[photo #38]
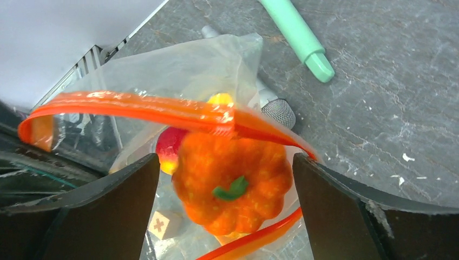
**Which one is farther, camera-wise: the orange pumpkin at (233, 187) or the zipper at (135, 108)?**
orange pumpkin

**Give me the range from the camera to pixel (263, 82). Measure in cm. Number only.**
34.3

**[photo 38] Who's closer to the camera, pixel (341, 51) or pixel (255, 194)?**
pixel (255, 194)

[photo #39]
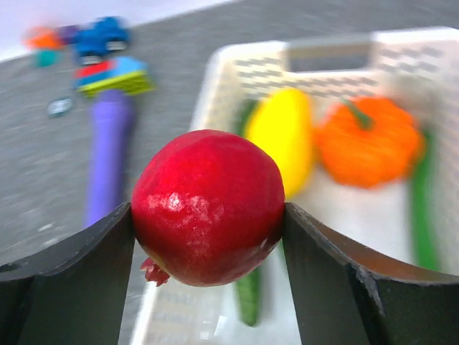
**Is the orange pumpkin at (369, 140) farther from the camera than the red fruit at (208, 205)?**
yes

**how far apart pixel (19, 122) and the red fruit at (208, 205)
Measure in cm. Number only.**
50.7

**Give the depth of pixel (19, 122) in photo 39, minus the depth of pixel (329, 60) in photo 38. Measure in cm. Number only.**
17.9

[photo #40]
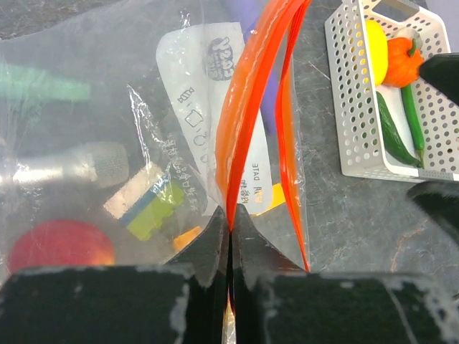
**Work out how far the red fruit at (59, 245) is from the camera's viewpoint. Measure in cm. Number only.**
28.5

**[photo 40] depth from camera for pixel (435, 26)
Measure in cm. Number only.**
52.9

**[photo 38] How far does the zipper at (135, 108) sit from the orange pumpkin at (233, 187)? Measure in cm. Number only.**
6.9

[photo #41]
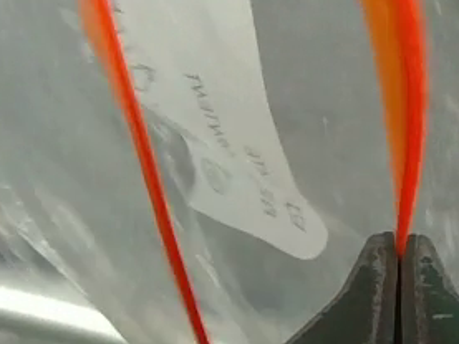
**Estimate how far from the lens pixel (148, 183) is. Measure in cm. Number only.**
40.4

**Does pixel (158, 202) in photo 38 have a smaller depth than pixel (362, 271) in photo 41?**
no

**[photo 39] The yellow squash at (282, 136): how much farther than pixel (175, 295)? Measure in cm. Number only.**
3.7

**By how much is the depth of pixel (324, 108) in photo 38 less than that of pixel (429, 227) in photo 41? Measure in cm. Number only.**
14.7

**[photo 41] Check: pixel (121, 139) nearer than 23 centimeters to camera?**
no

